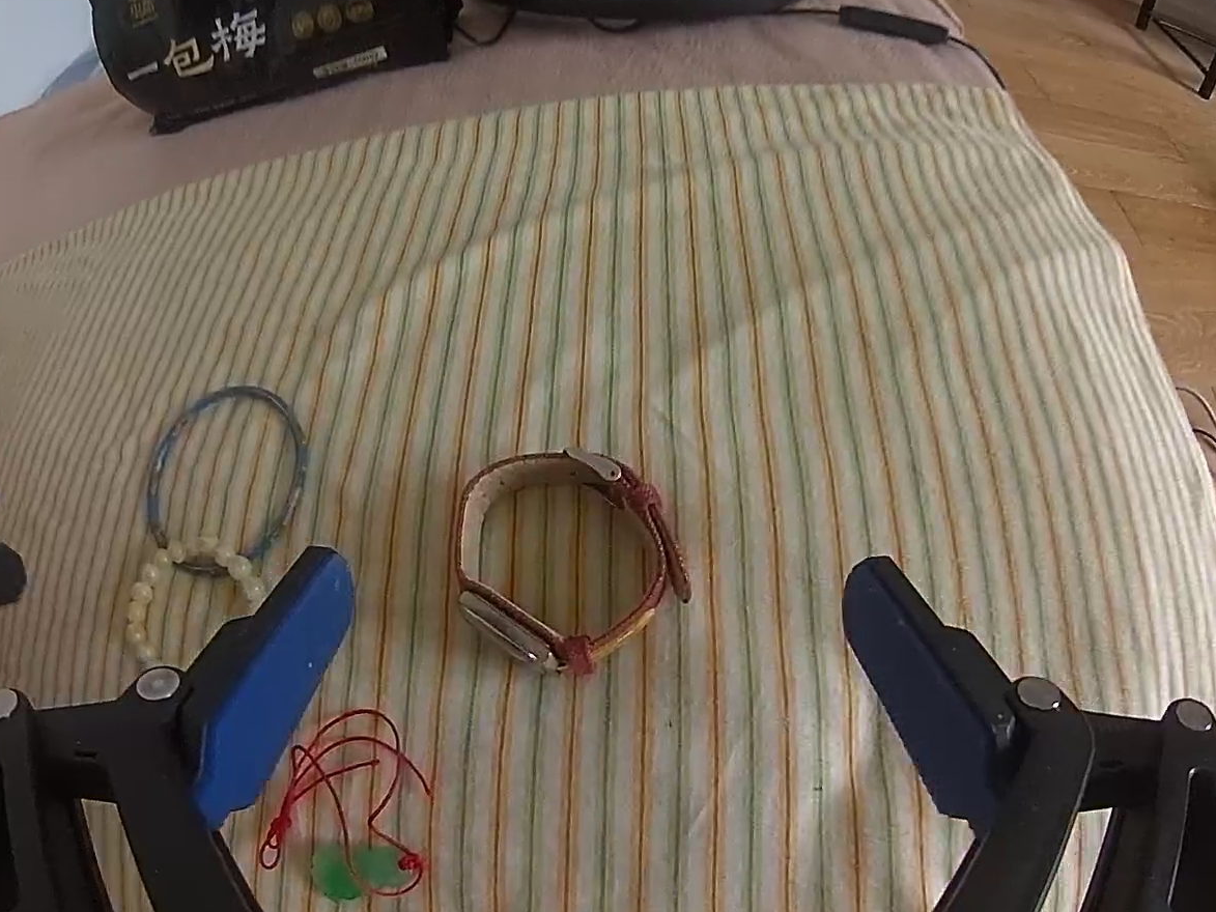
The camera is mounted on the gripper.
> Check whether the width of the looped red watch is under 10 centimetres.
Yes
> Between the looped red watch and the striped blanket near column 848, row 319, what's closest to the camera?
The looped red watch
